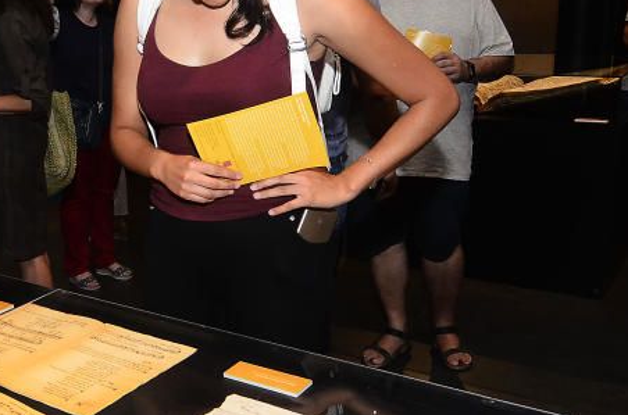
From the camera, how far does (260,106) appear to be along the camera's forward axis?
1397 millimetres

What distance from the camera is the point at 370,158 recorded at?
1.58 metres

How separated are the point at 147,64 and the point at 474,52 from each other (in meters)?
1.72

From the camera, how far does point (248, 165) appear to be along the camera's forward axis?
146 cm

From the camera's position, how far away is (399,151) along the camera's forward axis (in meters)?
1.60

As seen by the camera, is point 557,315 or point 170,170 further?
point 557,315

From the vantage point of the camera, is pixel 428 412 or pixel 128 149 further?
pixel 128 149

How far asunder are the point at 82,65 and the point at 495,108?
1.90 meters

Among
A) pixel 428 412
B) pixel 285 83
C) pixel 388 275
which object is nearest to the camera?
pixel 428 412

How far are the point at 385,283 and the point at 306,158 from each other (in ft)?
5.79

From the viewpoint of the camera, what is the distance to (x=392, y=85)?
1.57 m

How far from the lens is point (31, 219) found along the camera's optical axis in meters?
2.78

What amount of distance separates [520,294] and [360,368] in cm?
284

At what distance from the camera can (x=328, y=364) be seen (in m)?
1.26

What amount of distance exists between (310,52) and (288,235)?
348mm

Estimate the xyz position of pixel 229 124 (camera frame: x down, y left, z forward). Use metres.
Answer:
(-0.14, 0.15, 1.40)

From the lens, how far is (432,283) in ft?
10.4

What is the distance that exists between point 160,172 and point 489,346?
2.19 meters

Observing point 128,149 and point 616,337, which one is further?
point 616,337

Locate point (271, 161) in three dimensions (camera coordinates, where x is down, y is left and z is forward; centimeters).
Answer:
(-8, 8, 145)

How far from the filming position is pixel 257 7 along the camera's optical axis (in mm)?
1472

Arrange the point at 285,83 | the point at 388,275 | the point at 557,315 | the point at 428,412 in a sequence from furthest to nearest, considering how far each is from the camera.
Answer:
the point at 557,315 > the point at 388,275 > the point at 285,83 > the point at 428,412

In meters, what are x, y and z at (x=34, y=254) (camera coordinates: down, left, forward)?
(0.17, 1.02, 2.84)
